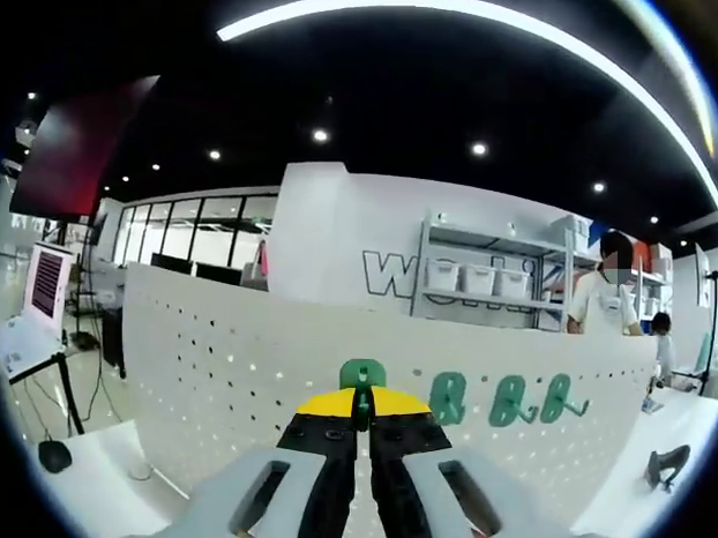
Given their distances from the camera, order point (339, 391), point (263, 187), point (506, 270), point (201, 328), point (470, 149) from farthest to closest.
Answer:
point (263, 187), point (470, 149), point (506, 270), point (201, 328), point (339, 391)

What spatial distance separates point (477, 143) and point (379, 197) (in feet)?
4.065

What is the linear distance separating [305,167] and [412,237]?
147.4 centimetres

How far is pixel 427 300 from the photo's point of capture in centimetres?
243.7

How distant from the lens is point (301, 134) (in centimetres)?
261.3

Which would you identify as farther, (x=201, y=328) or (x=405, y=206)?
(x=405, y=206)

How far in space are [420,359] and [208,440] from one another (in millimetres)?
243

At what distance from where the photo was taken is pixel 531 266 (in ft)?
7.649

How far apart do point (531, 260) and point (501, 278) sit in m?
0.965

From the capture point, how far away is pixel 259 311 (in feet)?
0.598

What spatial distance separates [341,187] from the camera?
2597 millimetres

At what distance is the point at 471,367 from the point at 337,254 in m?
2.525

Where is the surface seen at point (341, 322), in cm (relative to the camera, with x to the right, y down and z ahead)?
(-1.3, 3.8, 17.0)

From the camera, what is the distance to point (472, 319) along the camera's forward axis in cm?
234.3

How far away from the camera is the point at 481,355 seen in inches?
5.89

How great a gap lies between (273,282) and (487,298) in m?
2.101

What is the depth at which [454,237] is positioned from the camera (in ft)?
7.165

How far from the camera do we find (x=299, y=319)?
176 millimetres

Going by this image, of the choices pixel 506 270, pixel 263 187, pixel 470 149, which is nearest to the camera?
pixel 506 270

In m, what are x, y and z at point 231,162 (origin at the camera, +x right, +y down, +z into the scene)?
(-1.994, -1.678, 3.180)

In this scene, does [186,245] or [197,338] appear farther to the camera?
[186,245]

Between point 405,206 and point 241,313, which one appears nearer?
point 241,313

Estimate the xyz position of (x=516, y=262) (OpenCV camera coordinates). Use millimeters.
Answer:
(1792, -83, 2369)
